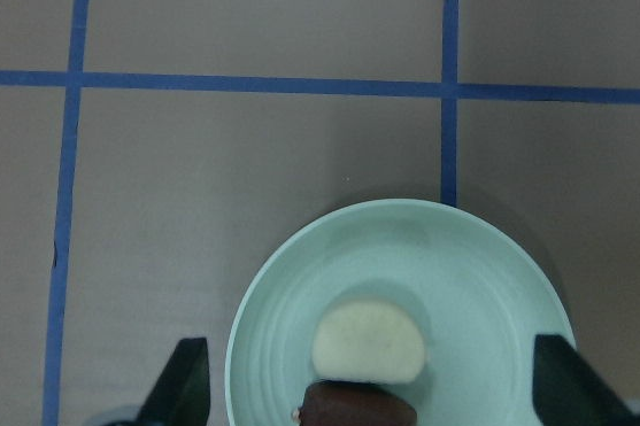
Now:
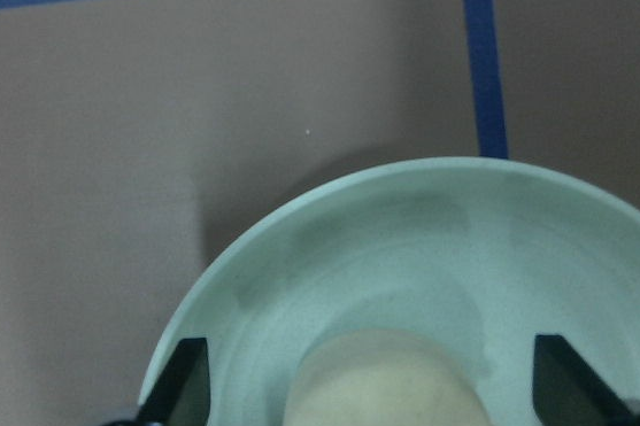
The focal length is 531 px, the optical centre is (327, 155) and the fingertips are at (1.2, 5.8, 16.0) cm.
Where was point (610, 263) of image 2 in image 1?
[505, 277]
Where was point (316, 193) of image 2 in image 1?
[347, 209]
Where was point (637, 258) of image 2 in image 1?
[518, 275]
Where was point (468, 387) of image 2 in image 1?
[415, 323]
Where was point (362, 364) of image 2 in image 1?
[360, 302]
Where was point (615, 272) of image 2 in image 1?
[507, 282]
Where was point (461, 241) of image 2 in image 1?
[424, 252]
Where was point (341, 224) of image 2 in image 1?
[359, 231]
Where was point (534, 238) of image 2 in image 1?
[464, 256]
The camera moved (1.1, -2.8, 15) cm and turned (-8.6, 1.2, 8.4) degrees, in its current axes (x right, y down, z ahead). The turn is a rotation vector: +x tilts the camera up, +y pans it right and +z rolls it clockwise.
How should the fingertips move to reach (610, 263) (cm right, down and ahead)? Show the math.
In image 1: (505, 277)
Lens distortion: small
Corrected for the turn = (505, 277) rotated by (8.6, -1.2, -8.4) degrees = (499, 169)
Disparity in x = 499 − 610 = -111 px
Pixels from centre = 499 − 327 = 172 px
Depth = (focal length × move right − pixels from centre × move ahead) / disparity = (531 × 1.1 − 172 × 15) / (-111) = (584.1 − 2580) / (-111) = -1995.9 / (-111) = 18.0 cm
Right of the camera = (x − centre x) × depth / focal length = (610 − 327) × 18.0 / 531 = 9.6 cm
Down from the camera = (y − centre y) × depth / focal length = (263 − 155) × 18.0 / 531 = 3.7 cm
Offset = (right, down, depth) − fingertips = (9.6, 3.7, 18.0) − (1.2, 5.8, 16.0) = (8.4, -2.1, 2.0) cm
Between the fingers? no
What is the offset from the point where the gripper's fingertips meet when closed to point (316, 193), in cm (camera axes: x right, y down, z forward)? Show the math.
In image 1: (347, 209)
Lens distortion: small
Corrected for the turn = (347, 209) rotated by (8.6, -1.2, -8.4) degrees = (338, 127)
Disparity in y = 127 − 193 = -66 px
Pixels from centre = 127 − 155 = -28 px
Depth = (focal length × move down − pixels from centre × move ahead) / disparity = (531 × (-2.8) − (-28) × 15) / (-66) = (-1486.8 − (-420)) / (-66) = -1066.8 / (-66) = 16.2 cm
Right of the camera = (x − centre x) × depth / focal length = (316 − 327) × 16.2 / 531 = -0.3 cm
Down from the camera = (y − centre y) × depth / focal length = (193 − 155) × 16.2 / 531 = 1.2 cm
Offset = (right, down, depth) − fingertips = (-0.3, 1.2, 16.2) − (1.2, 5.8, 16.0) = (-1.5, -4.6, 0.2) cm
Between the fingers? no
